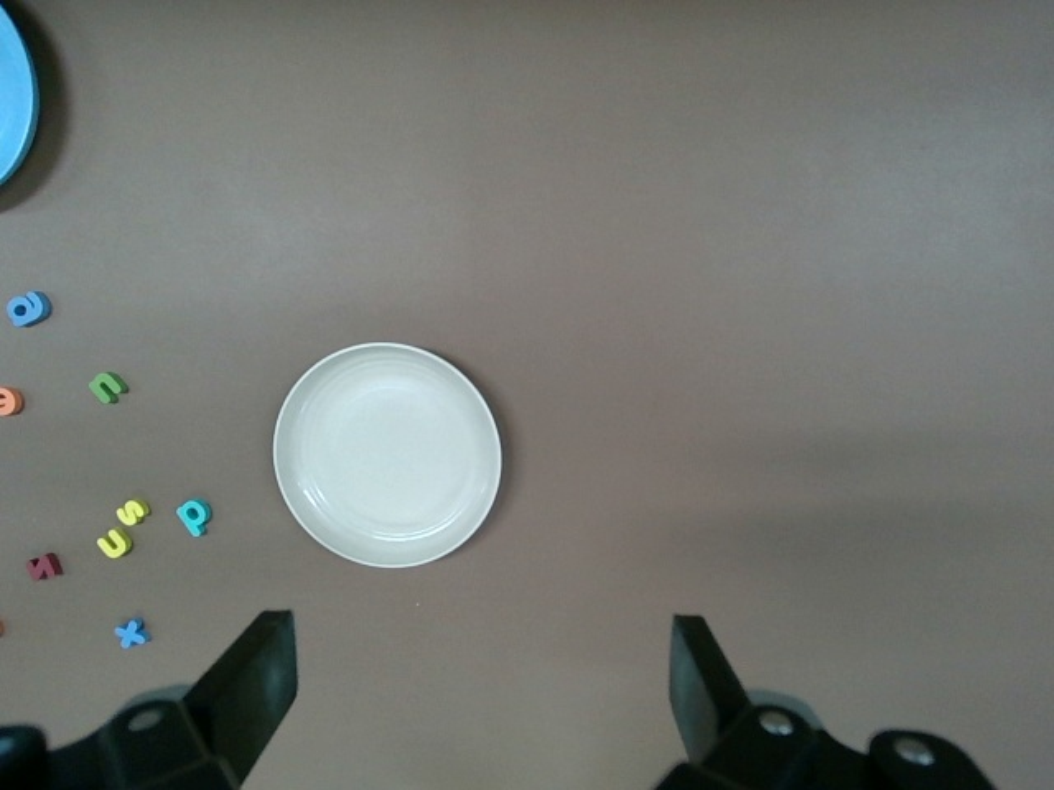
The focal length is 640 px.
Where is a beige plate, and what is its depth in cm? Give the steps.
Pixel: (387, 455)
Edge pixels: (305, 373), (469, 537)
Size in the image = √((469 - 305)² + (537 - 373)²) = 232 px
Actual size ≈ 19.9 cm
Distance = focal length · actual size / size in the image = 640 · 19.9 / 232 = 54.9 cm
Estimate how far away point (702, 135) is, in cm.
52.1
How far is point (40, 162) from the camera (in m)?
0.551
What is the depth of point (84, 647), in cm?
61.5
